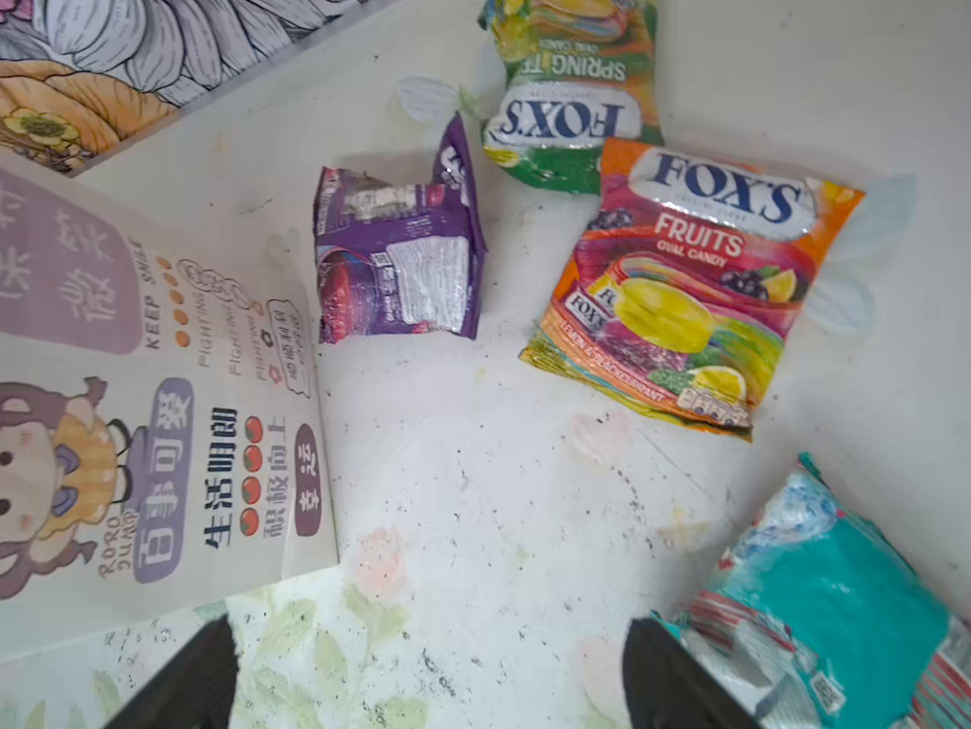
Give the distance from the end effector fingertips to the loose teal packet at pixel x=847, y=632.
21.3 centimetres.

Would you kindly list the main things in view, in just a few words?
Candy and snack packets, a printed white item with a cartoon, a floral surface, dark gripper tips

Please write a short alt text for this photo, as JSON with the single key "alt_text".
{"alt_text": "Colourful sweet and snack packets scattered on a white floral surface beside a white printed item with a cartoon and Chinese text."}

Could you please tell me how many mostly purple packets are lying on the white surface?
One purple packet

